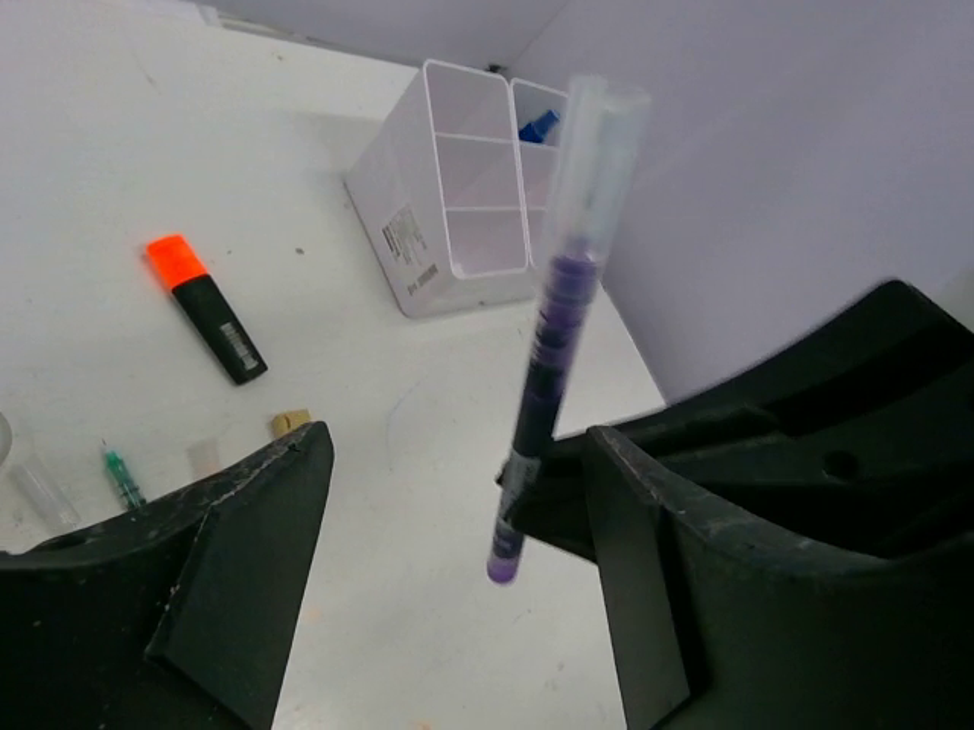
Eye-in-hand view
Would the orange-capped marker near (180, 269) go between two walls 1 cm apart?
[A] No
[B] Yes
Answer: A
How big is the orange-capped marker near (180, 269) along its longest side?
[A] 3 cm
[B] 11 cm
[C] 6 cm
[D] 2 cm
Answer: B
Report the depth value at the orange-capped marker near (180, 269).
[A] 81 cm
[B] 382 cm
[C] 38 cm
[D] 176 cm
Answer: C
